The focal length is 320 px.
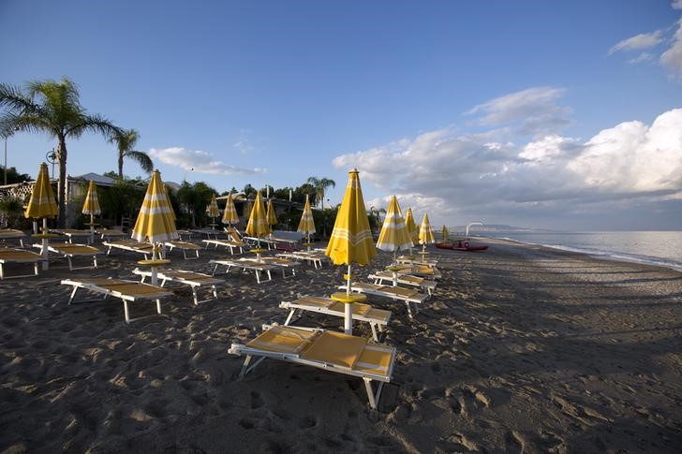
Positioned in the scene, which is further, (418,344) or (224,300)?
(224,300)

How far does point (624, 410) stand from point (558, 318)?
12.8ft

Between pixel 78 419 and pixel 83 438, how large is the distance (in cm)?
28

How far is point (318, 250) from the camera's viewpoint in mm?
13234

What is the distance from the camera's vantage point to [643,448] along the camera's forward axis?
9.37 feet

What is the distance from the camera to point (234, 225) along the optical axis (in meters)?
27.6

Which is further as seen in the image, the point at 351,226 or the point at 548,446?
the point at 351,226

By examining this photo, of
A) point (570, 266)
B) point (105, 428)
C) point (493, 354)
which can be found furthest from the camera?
point (570, 266)

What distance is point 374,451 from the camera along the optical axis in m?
2.45

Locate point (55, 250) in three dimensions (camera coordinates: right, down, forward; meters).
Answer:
(-7.48, 0.61, 8.35)

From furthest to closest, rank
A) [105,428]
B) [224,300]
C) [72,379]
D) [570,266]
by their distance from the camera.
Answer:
1. [570,266]
2. [224,300]
3. [72,379]
4. [105,428]

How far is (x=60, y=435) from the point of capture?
2.34m

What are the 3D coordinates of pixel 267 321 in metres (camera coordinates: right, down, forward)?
(-1.21, 1.56, 5.25)

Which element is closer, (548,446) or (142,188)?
(548,446)

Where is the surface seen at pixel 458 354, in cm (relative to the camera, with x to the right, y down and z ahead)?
(165, 178, 446)

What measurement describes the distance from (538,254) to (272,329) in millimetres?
27250

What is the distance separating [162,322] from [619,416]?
5.89 meters

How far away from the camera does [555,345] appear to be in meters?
5.26

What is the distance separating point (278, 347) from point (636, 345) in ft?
21.1

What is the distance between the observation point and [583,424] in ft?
10.2

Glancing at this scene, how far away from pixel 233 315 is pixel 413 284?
4.16 metres

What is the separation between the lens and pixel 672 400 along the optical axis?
12.5ft

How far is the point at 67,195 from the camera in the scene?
1820 cm
